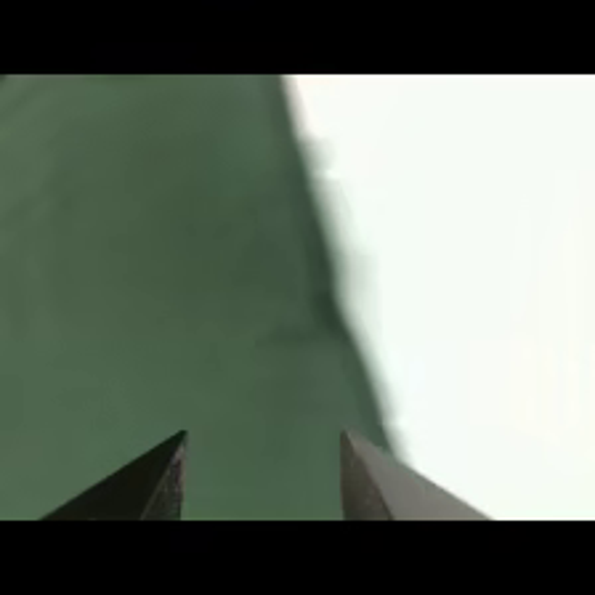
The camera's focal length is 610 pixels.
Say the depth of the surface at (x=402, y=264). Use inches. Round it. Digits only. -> 10
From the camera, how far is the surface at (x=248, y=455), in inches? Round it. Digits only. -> 12
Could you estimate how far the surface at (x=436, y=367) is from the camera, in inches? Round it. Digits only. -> 10
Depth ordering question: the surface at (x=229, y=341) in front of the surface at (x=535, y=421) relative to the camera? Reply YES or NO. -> NO.
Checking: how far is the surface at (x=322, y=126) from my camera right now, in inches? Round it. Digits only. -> 10
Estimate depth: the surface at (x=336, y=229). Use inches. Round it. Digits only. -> 11
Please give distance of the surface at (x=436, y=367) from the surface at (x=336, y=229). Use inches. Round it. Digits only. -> 3
